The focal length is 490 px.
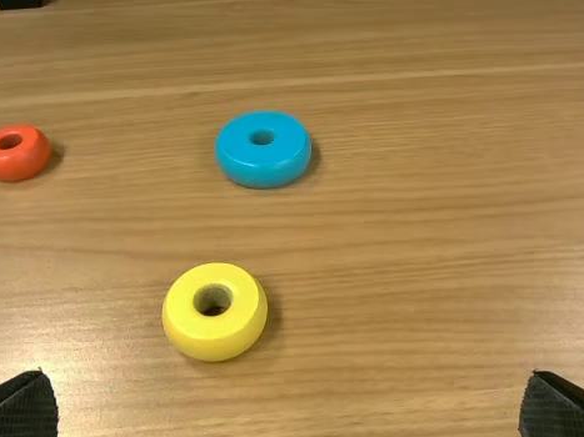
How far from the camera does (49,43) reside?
45.6cm

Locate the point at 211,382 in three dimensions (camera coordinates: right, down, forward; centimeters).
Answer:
(-3.6, 7.4, 21.8)

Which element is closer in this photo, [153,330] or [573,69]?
[153,330]

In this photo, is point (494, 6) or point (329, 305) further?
point (494, 6)

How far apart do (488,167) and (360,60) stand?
161mm

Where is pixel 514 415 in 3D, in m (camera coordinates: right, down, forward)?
(0.095, 0.084, 0.206)

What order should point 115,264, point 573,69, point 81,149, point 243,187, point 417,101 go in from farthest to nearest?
point 573,69 → point 417,101 → point 81,149 → point 243,187 → point 115,264

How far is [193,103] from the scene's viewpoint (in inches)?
14.91

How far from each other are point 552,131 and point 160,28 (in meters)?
0.36

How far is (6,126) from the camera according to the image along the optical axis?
360mm

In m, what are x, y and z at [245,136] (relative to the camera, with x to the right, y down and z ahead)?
(-0.030, -0.053, 0.313)

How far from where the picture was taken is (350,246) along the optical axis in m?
0.27

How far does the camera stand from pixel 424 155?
0.33 m

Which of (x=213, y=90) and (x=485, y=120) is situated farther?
(x=213, y=90)

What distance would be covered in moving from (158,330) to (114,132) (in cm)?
17.6

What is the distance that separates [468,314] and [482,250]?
4.5cm

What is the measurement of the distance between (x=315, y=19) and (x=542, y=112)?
0.23 meters

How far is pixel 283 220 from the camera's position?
0.29 m

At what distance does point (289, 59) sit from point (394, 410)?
313 mm

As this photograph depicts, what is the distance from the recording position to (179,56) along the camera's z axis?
43.0cm

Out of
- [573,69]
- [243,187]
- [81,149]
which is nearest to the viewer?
[243,187]

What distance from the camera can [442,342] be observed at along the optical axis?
230mm

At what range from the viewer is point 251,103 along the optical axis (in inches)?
14.87
